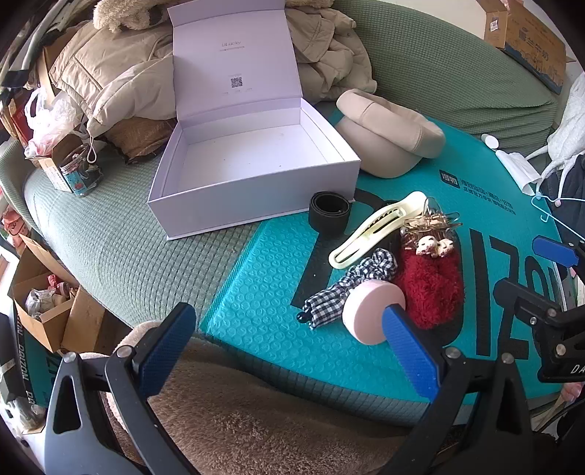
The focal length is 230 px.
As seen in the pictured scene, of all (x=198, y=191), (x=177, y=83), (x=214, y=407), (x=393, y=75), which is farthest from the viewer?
(x=393, y=75)

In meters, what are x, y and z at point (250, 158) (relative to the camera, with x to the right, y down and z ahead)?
(-0.062, -0.119, 0.321)

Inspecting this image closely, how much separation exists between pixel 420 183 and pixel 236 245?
0.911ft

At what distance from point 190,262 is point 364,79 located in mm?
579

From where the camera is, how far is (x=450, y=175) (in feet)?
1.048

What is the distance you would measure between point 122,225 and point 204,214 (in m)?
0.148

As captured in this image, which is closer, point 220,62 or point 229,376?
point 229,376

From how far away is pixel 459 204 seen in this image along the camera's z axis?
275 millimetres

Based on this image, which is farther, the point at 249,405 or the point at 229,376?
the point at 229,376

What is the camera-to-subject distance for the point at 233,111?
0.339 metres

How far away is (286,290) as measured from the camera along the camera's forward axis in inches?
7.80

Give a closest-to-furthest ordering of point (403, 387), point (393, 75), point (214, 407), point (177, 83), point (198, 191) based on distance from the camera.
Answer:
point (214, 407) < point (403, 387) < point (198, 191) < point (177, 83) < point (393, 75)

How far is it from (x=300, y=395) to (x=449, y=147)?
52.9 cm

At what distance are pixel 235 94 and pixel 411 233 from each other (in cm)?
34.8

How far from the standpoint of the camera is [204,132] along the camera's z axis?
0.353m

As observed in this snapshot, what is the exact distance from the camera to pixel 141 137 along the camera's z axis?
333mm

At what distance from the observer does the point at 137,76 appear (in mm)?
228

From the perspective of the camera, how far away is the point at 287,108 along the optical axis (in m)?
0.361

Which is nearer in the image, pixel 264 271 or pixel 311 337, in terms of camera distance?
pixel 311 337

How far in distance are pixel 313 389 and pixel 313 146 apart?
32.7 centimetres

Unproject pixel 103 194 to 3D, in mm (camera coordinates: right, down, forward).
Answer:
(-334, -75, 290)

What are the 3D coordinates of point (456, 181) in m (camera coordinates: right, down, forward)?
(0.286, -0.097, 0.309)

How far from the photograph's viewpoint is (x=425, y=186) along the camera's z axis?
0.295 m
